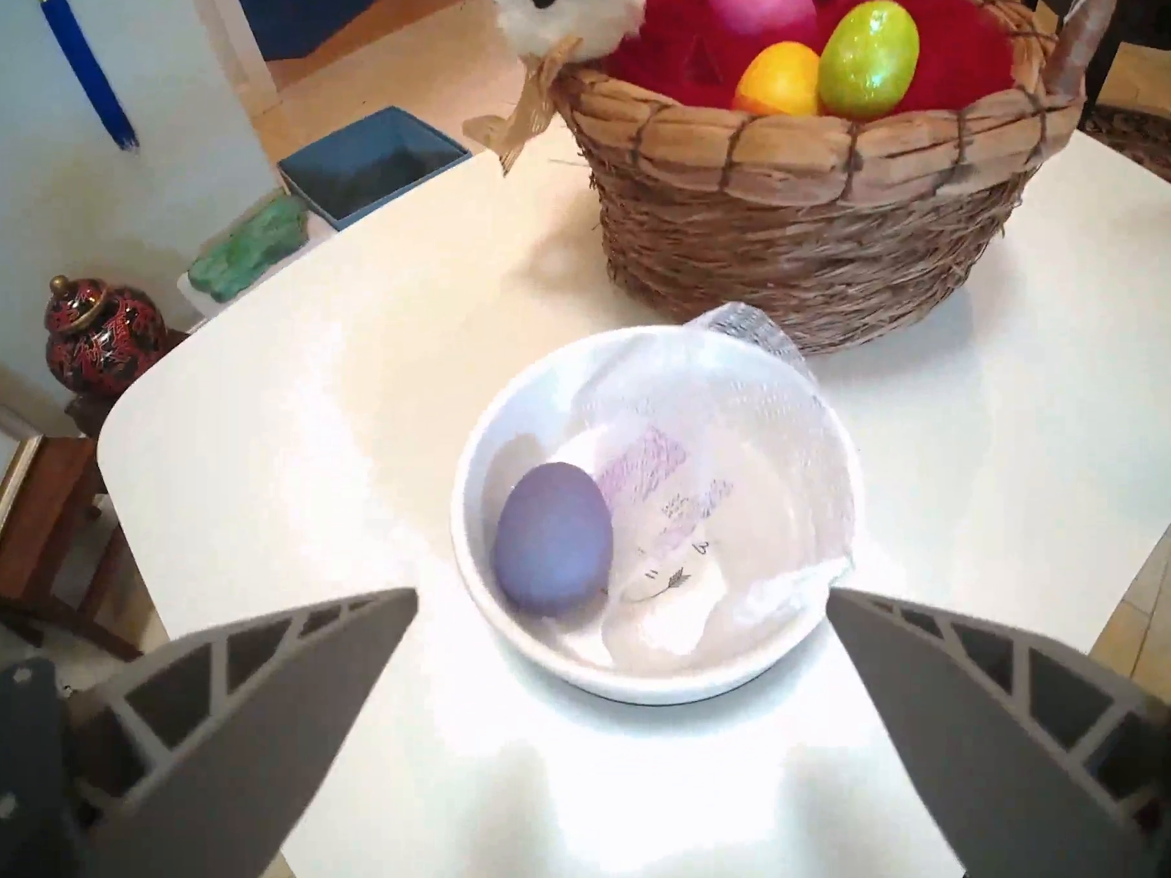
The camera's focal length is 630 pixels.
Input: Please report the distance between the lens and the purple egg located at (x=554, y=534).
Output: 209 mm.
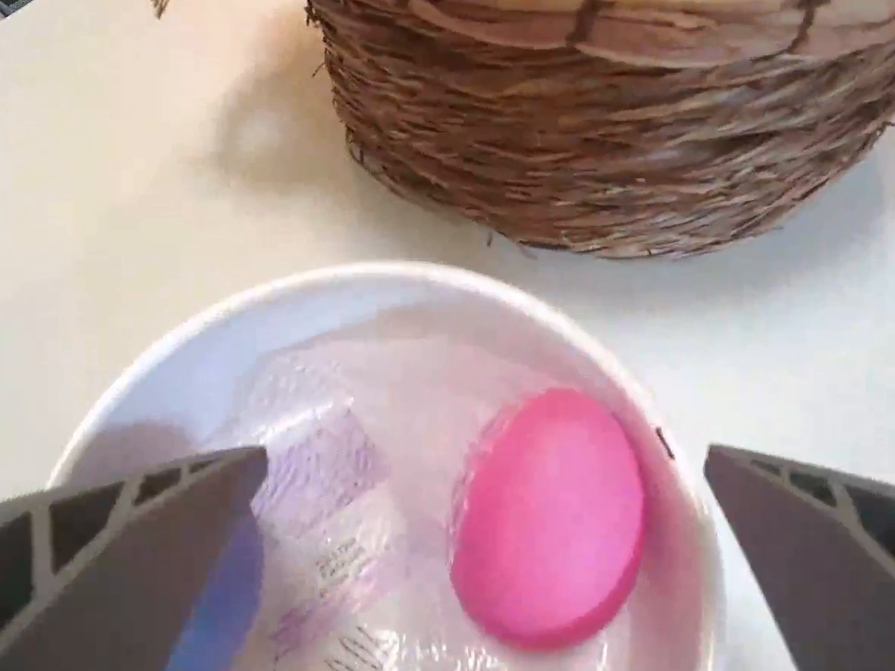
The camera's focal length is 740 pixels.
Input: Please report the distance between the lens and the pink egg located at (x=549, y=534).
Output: 138 mm.
